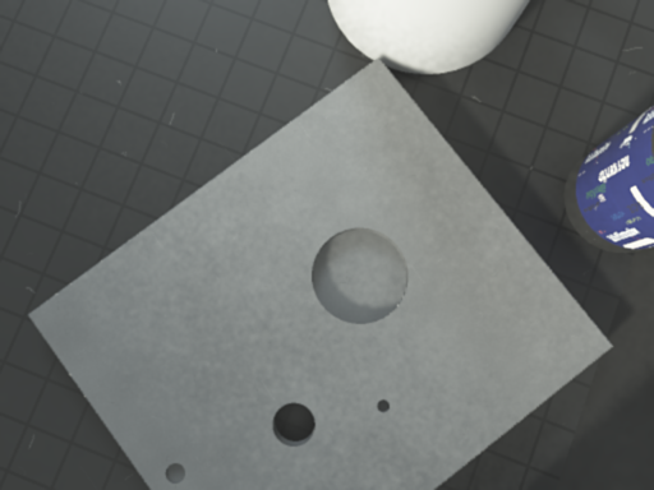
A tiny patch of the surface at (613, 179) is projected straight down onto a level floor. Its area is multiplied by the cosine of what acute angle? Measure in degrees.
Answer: 90
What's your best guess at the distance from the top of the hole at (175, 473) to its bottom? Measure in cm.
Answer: 0.3
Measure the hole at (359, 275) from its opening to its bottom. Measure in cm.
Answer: 0.7
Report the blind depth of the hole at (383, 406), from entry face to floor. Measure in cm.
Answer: 0.4
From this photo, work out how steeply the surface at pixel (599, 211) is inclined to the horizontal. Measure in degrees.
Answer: 90
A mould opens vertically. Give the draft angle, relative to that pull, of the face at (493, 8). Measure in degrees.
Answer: 1
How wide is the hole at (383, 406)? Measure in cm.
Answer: 0.5
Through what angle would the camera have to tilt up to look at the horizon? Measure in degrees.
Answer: 82
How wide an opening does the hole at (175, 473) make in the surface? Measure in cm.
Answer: 0.8
